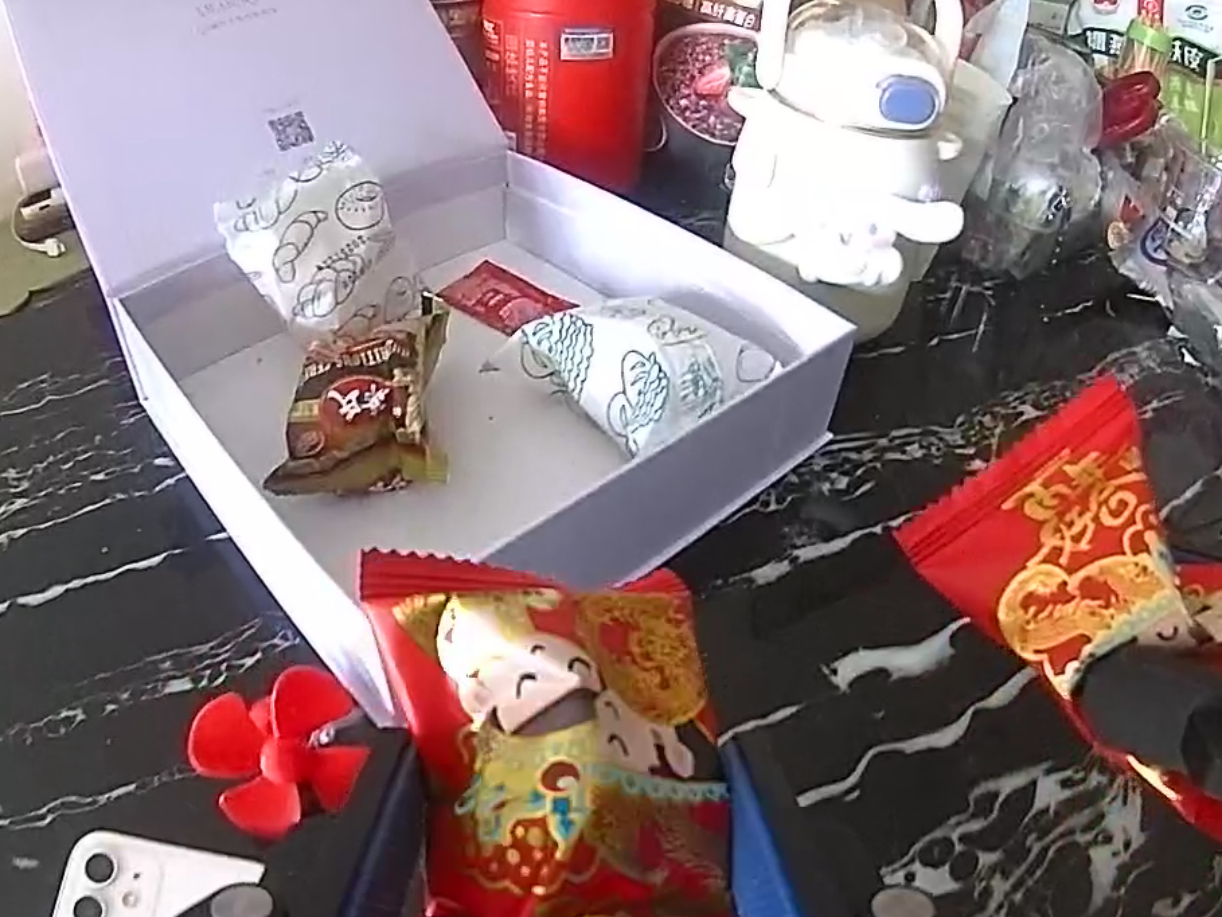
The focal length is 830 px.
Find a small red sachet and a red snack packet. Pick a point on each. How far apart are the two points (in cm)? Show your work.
Small red sachet: at (1051, 549), depth ~ 12.4 cm
Red snack packet: at (558, 713), depth ~ 10.3 cm
Offset in the image plane ~ 8.6 cm
Depth offset = 12.4 - 10.3 = 2.1 cm
Distance = sqrt(offset in the image plane**2 + depth offset**2) = sqrt(8.6**2 + 2.1**2) = 8.9 cm
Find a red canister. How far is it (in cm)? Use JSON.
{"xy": [566, 22], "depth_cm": 39.1}
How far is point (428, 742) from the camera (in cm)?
10.8
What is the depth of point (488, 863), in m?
0.10
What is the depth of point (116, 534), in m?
0.29
